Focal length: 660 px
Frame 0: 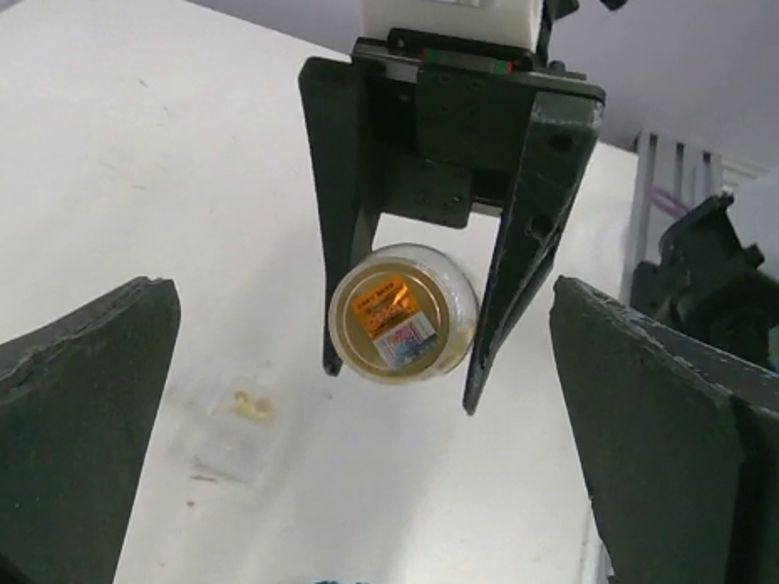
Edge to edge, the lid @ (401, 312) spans 3.7 cm.
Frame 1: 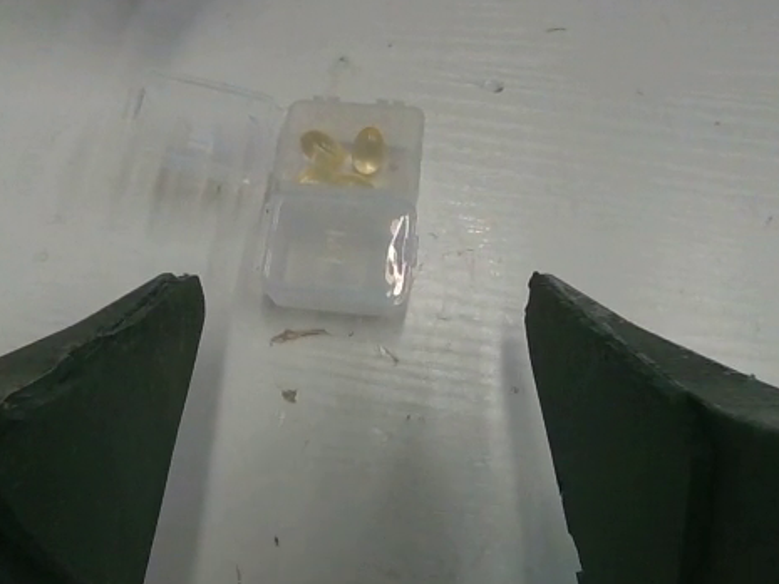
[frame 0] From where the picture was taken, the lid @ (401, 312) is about 20.4 cm away.
